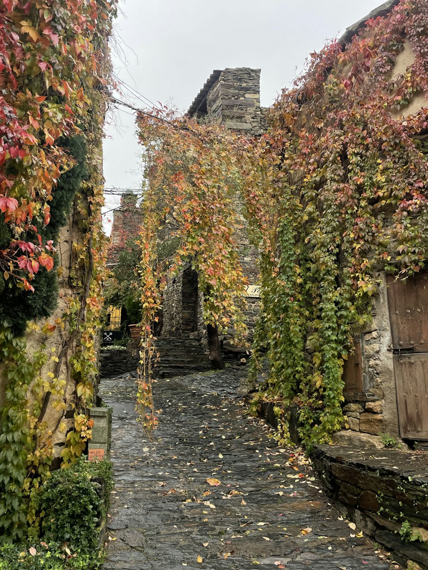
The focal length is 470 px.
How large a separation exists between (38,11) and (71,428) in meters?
2.97

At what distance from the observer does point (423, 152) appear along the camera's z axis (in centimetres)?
532

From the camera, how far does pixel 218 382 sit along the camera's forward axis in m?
11.0

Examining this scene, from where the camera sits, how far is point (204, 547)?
3.79 m

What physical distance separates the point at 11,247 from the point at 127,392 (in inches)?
309

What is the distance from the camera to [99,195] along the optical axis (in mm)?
4340

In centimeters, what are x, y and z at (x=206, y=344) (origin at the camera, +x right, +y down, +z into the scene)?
(-22, 172, 1362)

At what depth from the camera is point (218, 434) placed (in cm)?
708

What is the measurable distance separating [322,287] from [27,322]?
3.88 metres

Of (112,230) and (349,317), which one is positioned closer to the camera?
(349,317)

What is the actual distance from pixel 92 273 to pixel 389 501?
325 centimetres

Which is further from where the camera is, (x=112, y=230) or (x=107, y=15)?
(x=112, y=230)

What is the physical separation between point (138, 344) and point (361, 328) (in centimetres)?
953

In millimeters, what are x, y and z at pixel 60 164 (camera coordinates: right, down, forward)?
(-1009, -796, 3127)

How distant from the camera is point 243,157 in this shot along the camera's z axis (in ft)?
22.1

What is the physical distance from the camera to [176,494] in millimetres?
4773

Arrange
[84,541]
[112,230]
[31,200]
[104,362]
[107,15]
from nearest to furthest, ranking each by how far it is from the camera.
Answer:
[31,200] → [84,541] → [107,15] → [104,362] → [112,230]

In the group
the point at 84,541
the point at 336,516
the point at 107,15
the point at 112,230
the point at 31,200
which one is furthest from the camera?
the point at 112,230

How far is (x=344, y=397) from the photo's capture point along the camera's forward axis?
5664 mm

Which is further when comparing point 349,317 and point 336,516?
point 349,317

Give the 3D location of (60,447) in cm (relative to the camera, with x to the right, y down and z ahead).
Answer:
(-122, 129, 376)

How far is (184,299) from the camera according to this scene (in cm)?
1605

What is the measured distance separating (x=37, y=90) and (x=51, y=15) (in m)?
0.44
